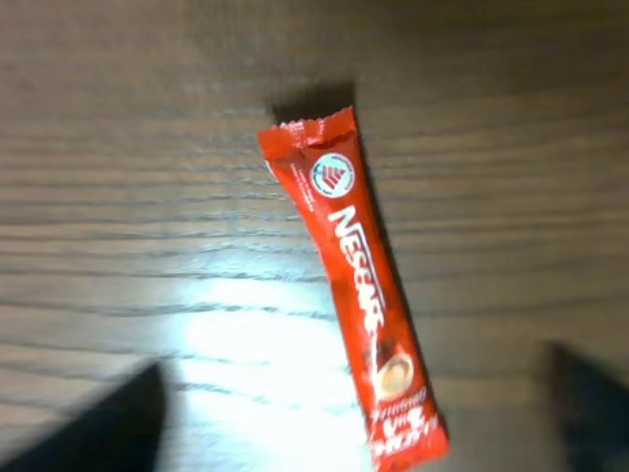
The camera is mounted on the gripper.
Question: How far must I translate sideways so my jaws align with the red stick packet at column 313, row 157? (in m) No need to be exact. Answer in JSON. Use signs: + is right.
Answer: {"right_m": -0.01}

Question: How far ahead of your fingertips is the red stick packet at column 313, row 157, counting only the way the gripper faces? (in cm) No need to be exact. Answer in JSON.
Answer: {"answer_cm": 7}

